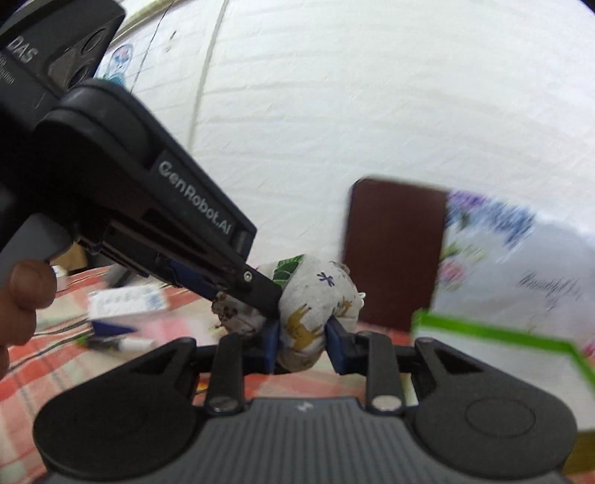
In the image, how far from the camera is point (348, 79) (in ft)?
1.432

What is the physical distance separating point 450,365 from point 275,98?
0.548m

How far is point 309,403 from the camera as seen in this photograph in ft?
0.187

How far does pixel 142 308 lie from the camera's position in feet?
1.032

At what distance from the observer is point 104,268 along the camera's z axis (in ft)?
1.584

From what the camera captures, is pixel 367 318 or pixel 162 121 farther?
pixel 162 121

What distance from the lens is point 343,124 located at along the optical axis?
0.456 metres

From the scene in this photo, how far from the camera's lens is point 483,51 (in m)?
0.337

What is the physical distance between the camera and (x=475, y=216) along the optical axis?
0.390 m

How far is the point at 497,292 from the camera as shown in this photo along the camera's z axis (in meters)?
0.392

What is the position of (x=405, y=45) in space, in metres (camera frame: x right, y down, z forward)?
(0.191, -0.402, 0.387)

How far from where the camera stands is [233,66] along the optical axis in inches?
19.69

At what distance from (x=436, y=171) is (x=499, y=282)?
0.722 feet

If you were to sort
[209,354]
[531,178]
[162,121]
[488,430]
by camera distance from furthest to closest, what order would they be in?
[162,121], [531,178], [209,354], [488,430]

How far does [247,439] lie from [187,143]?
2.119 ft

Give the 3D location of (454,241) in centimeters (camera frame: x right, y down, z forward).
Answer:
(24.4, -2.6, 40.5)

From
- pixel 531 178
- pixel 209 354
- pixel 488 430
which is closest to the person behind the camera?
pixel 488 430

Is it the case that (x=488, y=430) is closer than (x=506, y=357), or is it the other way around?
(x=488, y=430)

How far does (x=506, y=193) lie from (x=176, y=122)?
72.0 cm

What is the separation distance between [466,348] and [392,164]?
32.0 centimetres

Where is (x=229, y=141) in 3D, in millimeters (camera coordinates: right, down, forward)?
(-157, -241, 529)

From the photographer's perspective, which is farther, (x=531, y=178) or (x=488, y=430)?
(x=531, y=178)

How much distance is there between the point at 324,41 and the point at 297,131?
21.1 cm
